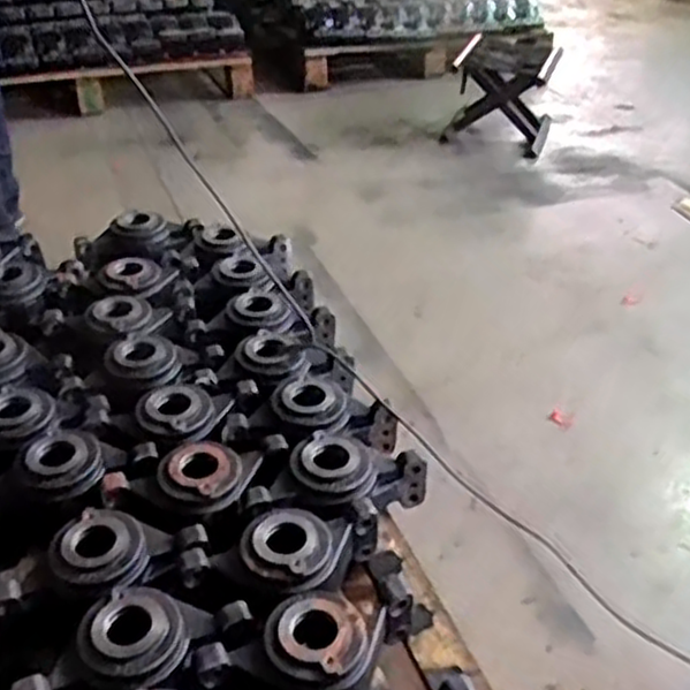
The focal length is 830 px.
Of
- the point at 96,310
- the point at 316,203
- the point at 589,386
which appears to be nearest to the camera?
the point at 96,310

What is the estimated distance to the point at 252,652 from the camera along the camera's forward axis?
81.8 centimetres

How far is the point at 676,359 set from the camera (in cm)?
148.6

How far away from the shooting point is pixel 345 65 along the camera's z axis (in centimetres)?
238.2

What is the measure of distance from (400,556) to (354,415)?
0.193 meters

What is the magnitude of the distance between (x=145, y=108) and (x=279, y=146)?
424 mm

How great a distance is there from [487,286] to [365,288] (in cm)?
24.0

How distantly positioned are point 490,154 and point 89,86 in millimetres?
1077

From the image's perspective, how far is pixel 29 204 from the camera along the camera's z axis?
1.816 m

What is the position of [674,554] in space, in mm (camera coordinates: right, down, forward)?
(455, 290, 1156)

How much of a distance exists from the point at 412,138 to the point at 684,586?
1.393 m

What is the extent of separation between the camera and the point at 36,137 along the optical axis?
203.9cm

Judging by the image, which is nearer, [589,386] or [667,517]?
[667,517]

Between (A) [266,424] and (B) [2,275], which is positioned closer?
(A) [266,424]

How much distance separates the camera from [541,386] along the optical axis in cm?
143.7

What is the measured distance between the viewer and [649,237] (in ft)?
5.932

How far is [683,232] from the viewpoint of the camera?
183.8 cm

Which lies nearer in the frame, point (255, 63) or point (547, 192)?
point (547, 192)

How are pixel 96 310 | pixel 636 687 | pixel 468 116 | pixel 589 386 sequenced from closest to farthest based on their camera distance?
pixel 636 687
pixel 96 310
pixel 589 386
pixel 468 116

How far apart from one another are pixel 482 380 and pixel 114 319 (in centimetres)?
62.2

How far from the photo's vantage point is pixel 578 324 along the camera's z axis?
1.571 m

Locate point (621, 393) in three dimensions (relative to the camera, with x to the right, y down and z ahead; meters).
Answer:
(0.473, 0.083, 1.428)

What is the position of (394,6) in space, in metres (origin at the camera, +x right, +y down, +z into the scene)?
(0.146, -0.996, 2.441)
